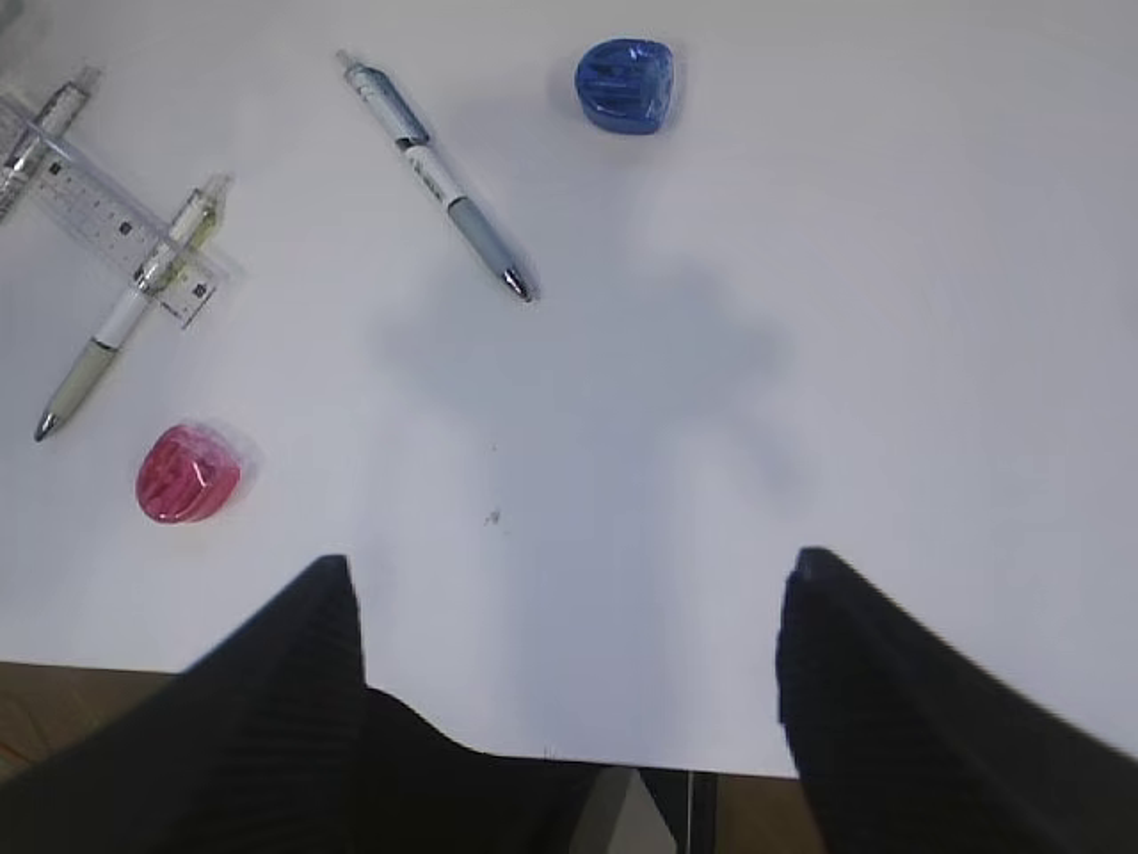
1. Ignore everything else; how wide is the blue sharpener at (623, 86) in cm? Just the number.
4.4
2. If you stretched a string from the blue sharpener at (623, 86) straight to the pink sharpener at (187, 474), how long would it be in cm? Just the number.
25.3
